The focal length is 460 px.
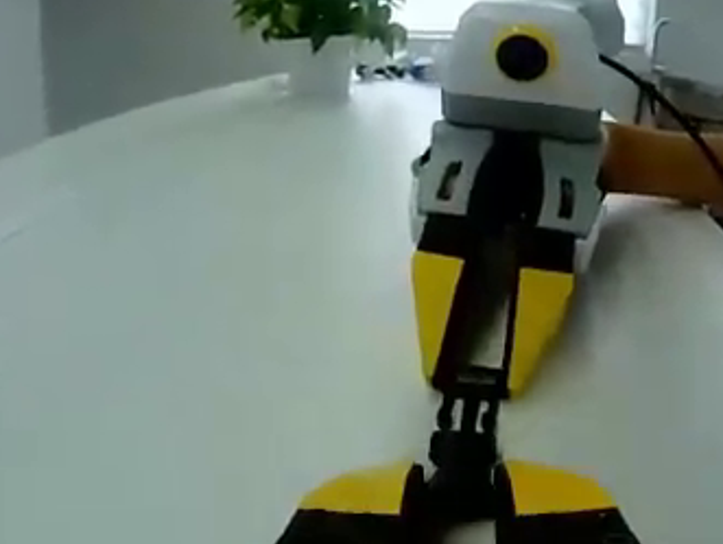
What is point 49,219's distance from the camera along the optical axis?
14.53 inches

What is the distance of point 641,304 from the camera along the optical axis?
20.0 centimetres

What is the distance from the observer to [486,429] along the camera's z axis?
142 millimetres

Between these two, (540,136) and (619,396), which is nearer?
(619,396)

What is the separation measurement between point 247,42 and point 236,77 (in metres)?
0.215

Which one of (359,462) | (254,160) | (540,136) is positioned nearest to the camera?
(359,462)

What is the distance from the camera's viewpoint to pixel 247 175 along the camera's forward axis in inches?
16.81

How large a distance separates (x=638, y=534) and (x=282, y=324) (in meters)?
0.167

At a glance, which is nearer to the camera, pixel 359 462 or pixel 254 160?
pixel 359 462

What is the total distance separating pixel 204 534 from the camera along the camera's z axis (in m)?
0.116

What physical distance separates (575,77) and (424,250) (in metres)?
0.100

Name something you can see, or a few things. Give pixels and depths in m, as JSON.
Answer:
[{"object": "broad white round counter", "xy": [97, 357], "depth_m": 0.191}]

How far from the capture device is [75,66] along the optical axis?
2.694 meters

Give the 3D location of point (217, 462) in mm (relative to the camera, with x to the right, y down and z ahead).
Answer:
(-50, 63, 141)

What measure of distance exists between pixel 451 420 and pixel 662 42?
238.5cm

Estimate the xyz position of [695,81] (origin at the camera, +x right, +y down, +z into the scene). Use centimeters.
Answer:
(159.9, -93.8, 168.5)

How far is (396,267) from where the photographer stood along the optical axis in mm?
251

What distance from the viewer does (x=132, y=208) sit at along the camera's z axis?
0.372 m
